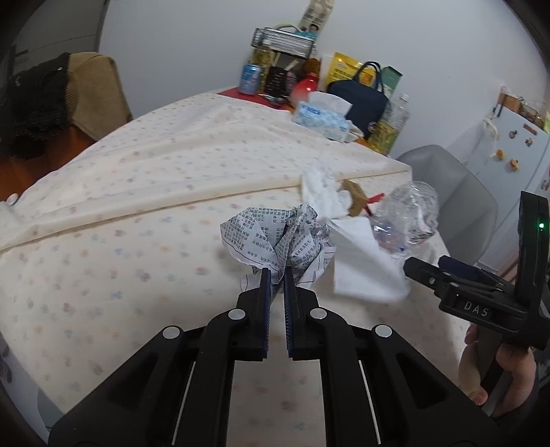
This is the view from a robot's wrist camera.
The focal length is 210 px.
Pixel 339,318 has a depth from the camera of 0.07 meters.
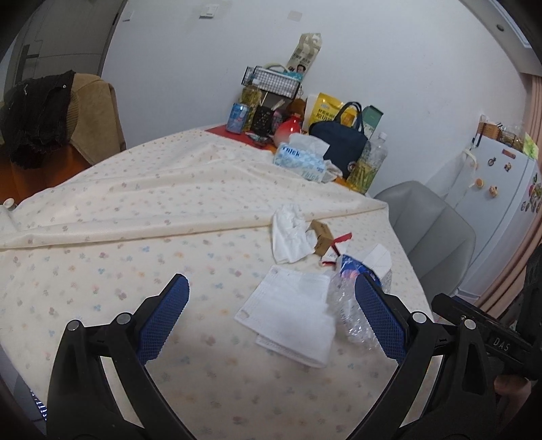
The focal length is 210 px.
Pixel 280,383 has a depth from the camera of 0.13 meters.
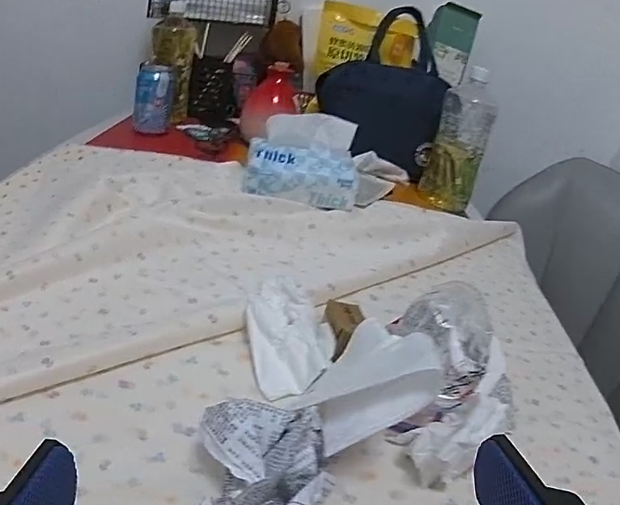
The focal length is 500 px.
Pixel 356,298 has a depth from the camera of 0.46 meters.
